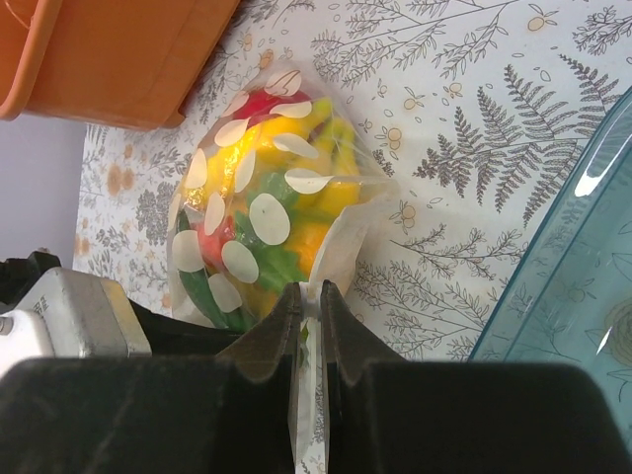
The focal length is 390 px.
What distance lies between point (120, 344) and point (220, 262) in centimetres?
13.5

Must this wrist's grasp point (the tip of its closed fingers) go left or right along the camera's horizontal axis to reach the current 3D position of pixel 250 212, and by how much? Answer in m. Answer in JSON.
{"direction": "left", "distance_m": 0.039}

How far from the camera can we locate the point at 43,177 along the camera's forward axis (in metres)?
0.631

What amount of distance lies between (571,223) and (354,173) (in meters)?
0.132

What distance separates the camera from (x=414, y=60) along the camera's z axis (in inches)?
11.09

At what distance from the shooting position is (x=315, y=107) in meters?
0.272

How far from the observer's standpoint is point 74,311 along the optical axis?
115 mm

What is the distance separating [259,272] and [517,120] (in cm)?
18.7

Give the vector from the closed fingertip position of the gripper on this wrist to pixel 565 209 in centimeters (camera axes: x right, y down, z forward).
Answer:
(10.5, -3.2, 1.1)

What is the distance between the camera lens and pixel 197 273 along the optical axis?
0.270 metres

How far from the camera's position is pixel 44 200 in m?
0.641

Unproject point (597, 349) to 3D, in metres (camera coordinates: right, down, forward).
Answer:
(0.159, 0.061, 0.216)

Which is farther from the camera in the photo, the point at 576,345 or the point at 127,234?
the point at 127,234

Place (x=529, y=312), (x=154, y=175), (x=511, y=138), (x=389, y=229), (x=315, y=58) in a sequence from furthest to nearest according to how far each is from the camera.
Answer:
1. (x=154, y=175)
2. (x=315, y=58)
3. (x=389, y=229)
4. (x=511, y=138)
5. (x=529, y=312)

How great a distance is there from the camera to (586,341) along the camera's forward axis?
0.220 metres

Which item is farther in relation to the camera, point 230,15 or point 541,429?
point 230,15

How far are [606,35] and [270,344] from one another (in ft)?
0.832

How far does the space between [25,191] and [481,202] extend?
0.683m

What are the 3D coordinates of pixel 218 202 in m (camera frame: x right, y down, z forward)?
(-0.064, -0.025, 0.254)

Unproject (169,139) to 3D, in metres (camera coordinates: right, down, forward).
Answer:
(-0.181, -0.125, 0.476)

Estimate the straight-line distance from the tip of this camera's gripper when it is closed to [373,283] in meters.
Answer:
0.162

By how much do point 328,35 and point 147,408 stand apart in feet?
1.158

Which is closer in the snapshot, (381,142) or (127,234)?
(381,142)

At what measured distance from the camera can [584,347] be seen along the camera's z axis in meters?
0.220

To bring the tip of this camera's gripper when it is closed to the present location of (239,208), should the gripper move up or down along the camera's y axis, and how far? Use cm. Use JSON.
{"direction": "up", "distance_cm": 3.9}

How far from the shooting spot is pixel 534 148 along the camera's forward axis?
9.26 inches

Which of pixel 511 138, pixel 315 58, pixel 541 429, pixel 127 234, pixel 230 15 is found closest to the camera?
pixel 541 429
